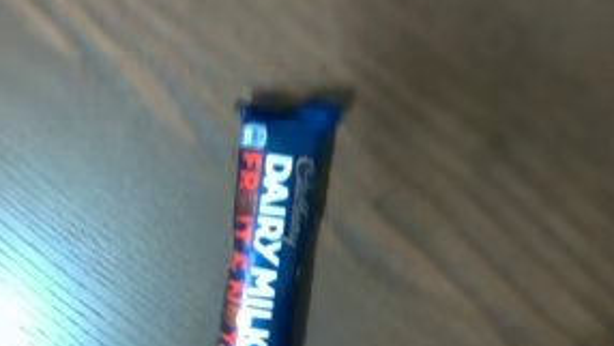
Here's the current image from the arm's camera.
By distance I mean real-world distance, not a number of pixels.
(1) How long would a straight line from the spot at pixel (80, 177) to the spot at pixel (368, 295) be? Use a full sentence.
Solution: The spot at pixel (368, 295) lies at a distance from the spot at pixel (80, 177) of about 125 mm.
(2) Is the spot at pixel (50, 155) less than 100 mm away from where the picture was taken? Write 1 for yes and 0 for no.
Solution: 0
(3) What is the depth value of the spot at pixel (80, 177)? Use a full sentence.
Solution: The spot at pixel (80, 177) is at a depth of 274 mm.
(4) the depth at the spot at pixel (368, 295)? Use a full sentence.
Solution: From the viewpoint of this photo, the spot at pixel (368, 295) is 285 mm away.
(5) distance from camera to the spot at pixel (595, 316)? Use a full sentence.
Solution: In camera coordinates, the spot at pixel (595, 316) has a depth of 292 mm.
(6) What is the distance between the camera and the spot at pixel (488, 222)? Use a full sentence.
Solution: The distance from the camera to the spot at pixel (488, 222) is 288 mm.
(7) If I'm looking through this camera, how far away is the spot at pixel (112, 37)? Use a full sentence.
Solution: The camera is separated from the spot at pixel (112, 37) by 275 mm.
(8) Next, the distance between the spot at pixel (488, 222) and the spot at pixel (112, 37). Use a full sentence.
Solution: Measured in 3D, the distance from the spot at pixel (488, 222) to the spot at pixel (112, 37) is 166 mm.
